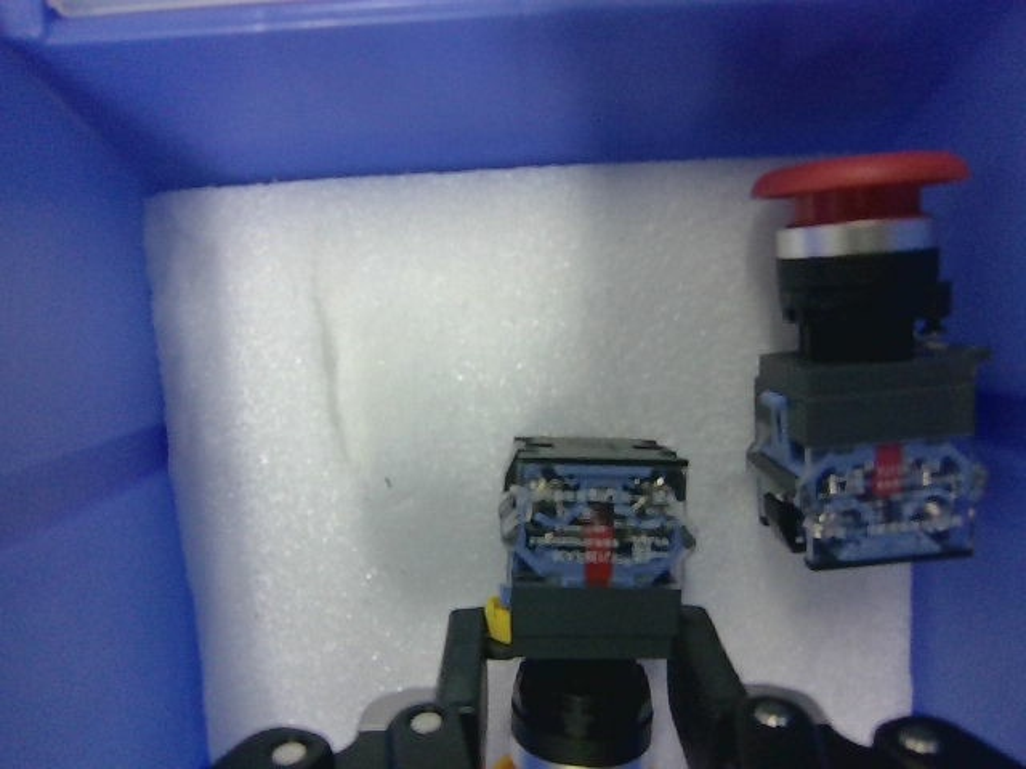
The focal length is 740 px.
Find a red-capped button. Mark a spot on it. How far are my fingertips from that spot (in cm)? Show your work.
Where the fingertips would meet: at (575, 653), depth ~ 16.0 cm
Red-capped button: at (856, 188), depth ~ 14.0 cm
Forward = object depth - fingertip depth = 14.0 - 16.0 = -2.0 cm
Right of the fingertips ~ 5.2 cm
Down from the fingertips ~ -9.5 cm
Total distance = sqrt(forward**2 + right**2 + down**2) = sqrt((-2.0)**2 + 5.2**2 + (-9.5)**2) = 11.0 cm
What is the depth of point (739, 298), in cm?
17.6
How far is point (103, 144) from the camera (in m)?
0.156
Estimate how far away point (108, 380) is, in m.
0.156
